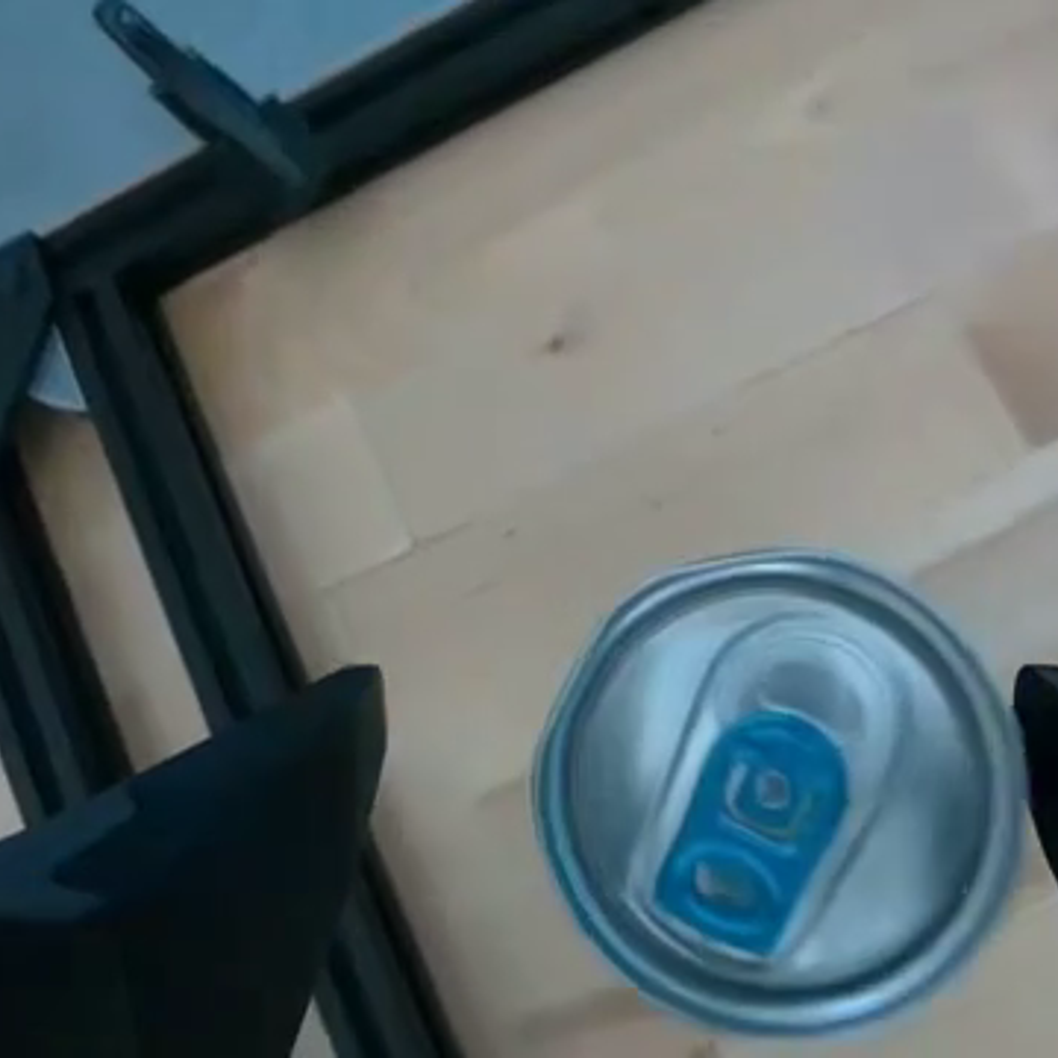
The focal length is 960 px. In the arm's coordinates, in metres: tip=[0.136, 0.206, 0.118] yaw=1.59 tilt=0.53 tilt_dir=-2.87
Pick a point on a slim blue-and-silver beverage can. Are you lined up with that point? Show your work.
Slim blue-and-silver beverage can: pixel (783, 792)
Spot straight below the gripper: (687, 705)
Offset right in the image ≈ 0.011 m
Offset up in the image ≈ -0.008 m
Image right, in the arm's axes = (cos(yaw), sin(yaw)) = (cos(1.59), sin(1.59)) = (-0.019, 1.000)
Image up, in the arm's axes = (-sin(yaw), cos(yaw)) = (-1.000, -0.019)
Move = offset right × image right + offset up × image up = 0.011 × (-0.019, 1.000) + (-0.008) × (-1.000, -0.019) = (0.008, 0.011) m
Goal = tip + move = (0.136, 0.206) + (0.008, 0.011) = (0.144, 0.217) m
Distance to move = √(0.008² + 0.011²) = 0.014 m
Lined up (within 0.02 m)? 0.014 < 0.02, so yes
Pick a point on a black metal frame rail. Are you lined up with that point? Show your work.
Black metal frame rail: pixel (213, 630)
Spot straight below the gripper: (687, 705)
Offset right in the image ≈ -0.126 m
Offset up in the image ≈ 0.017 m
Image right, in the arm's axes = (cos(yaw), sin(yaw)) = (cos(1.59), sin(1.59)) = (-0.019, 1.000)
Image up, in the arm's axes = (-sin(yaw), cos(yaw)) = (-1.000, -0.019)
Move = offset right × image right + offset up × image up = -0.126 × (-0.019, 1.000) + 0.017 × (-1.000, -0.019) = (-0.015, -0.126) m
Goal = tip + move = (0.136, 0.206) + (-0.015, -0.126) = (0.121, 0.080) m
Distance to move = √((-0.015)² + (-0.126)²) = 0.127 m
Lined up (within 0.02 m)? 0.127 ≥ 0.02, so no
